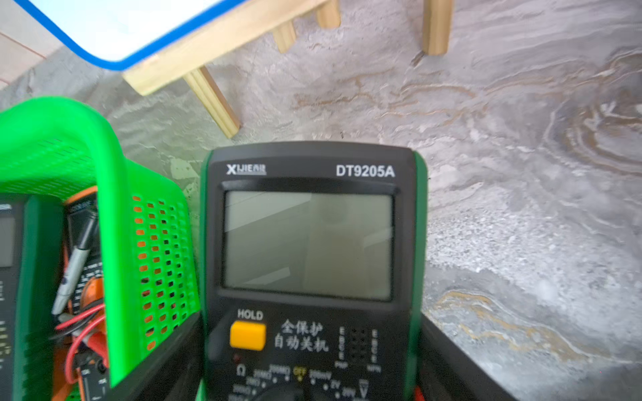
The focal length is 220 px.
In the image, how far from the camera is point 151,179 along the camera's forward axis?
172 mm

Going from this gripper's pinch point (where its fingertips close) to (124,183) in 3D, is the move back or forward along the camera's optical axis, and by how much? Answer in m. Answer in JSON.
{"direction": "forward", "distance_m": 0.030}

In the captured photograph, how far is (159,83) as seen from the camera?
141mm

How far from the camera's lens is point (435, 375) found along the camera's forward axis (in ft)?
0.240

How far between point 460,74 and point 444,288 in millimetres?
152

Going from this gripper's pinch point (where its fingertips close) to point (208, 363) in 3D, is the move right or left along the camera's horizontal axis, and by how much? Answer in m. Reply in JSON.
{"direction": "left", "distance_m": 0.035}

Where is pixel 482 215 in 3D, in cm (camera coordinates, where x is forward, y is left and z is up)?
(16.1, -12.6, -1.2)

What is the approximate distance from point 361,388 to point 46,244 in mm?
254

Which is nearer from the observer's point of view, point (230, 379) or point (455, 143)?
point (230, 379)

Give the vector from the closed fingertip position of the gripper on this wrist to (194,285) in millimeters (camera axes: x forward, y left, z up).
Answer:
(97, 98, -19)

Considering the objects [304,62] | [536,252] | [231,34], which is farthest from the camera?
[304,62]

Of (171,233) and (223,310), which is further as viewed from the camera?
(171,233)

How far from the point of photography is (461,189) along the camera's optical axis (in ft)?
0.544

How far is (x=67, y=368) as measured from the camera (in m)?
0.166

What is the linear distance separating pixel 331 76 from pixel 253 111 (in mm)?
78

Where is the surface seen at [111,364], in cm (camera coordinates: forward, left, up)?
(10.9, 9.5, -7.5)

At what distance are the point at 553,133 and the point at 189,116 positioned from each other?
12.01 inches

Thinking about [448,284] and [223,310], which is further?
[448,284]

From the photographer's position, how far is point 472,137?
167mm

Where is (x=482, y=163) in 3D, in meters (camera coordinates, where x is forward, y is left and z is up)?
(0.164, -0.128, 0.023)

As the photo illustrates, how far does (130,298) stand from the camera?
11.5 cm

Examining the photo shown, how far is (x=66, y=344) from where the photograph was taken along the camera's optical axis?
0.182 meters

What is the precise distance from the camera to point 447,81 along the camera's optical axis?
0.174 m

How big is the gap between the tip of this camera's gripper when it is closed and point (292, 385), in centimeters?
2.0

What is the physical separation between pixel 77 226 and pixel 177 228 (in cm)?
9.0

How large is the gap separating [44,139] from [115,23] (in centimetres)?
9.7

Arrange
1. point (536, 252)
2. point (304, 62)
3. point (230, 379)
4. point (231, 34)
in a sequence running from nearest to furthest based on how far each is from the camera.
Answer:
point (230, 379), point (231, 34), point (536, 252), point (304, 62)
